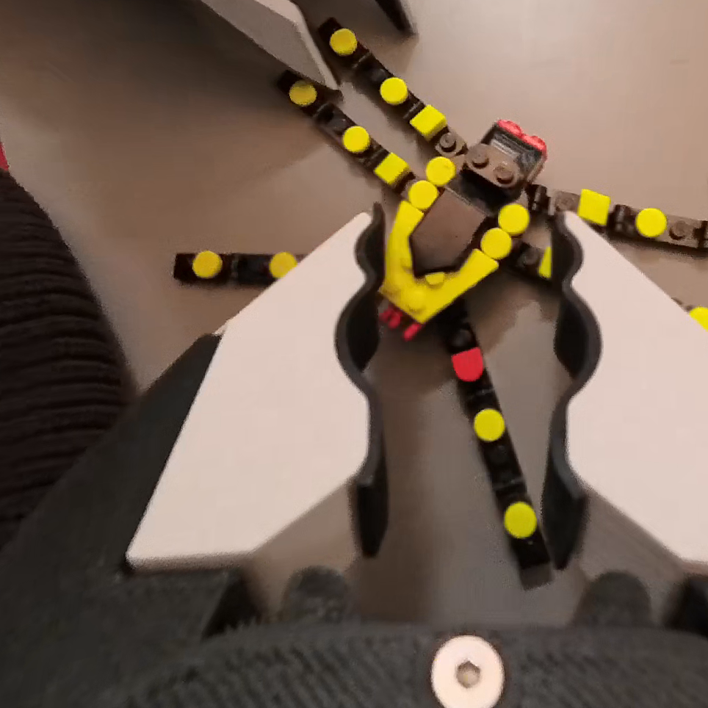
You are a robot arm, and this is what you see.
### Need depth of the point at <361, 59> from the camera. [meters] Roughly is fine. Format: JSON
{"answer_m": 0.18}

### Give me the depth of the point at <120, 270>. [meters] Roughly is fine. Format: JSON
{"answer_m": 0.20}

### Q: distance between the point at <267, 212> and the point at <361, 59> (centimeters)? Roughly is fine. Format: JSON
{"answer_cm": 6}

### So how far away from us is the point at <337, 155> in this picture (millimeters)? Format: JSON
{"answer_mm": 183}

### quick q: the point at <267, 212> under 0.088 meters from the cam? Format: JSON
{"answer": false}

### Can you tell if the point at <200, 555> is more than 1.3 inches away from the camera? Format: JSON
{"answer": true}

